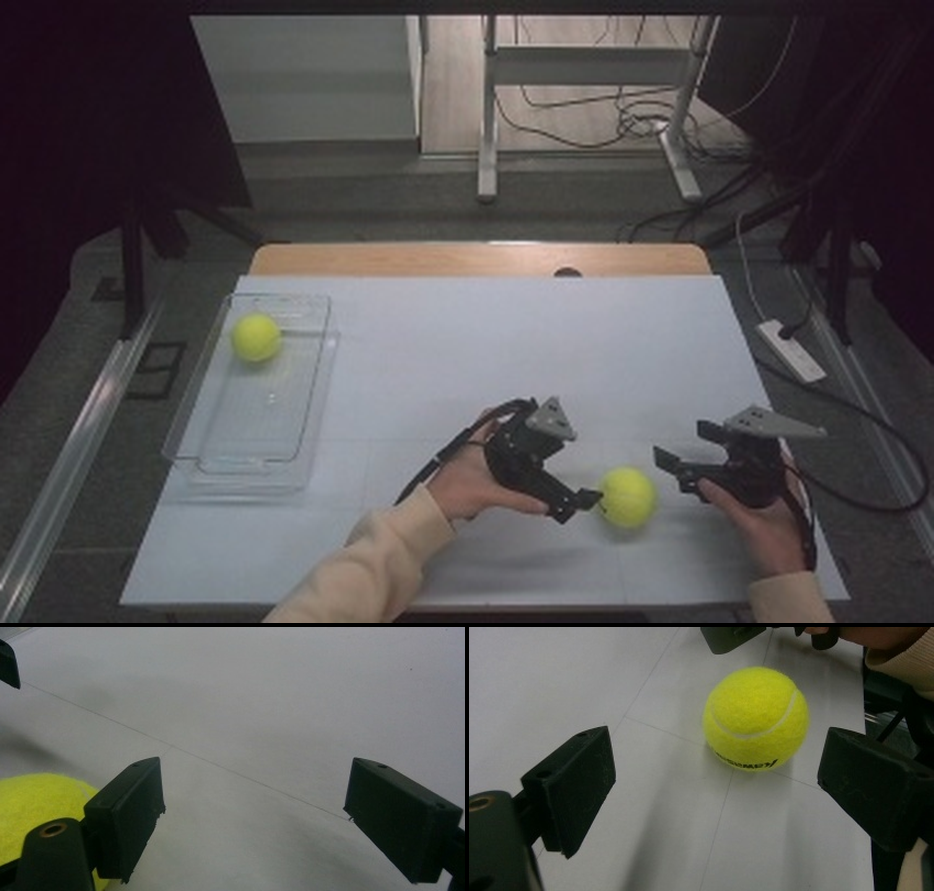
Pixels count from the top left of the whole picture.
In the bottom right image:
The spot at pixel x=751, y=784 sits 18 centimeters from the camera.
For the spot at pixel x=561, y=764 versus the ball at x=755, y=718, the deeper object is the ball at x=755, y=718.
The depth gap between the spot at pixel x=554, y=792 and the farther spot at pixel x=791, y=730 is 7 centimeters.
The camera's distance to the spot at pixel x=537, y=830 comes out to 6 centimeters.
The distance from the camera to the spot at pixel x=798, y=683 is 24 centimeters.
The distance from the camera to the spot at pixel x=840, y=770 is 9 centimeters.
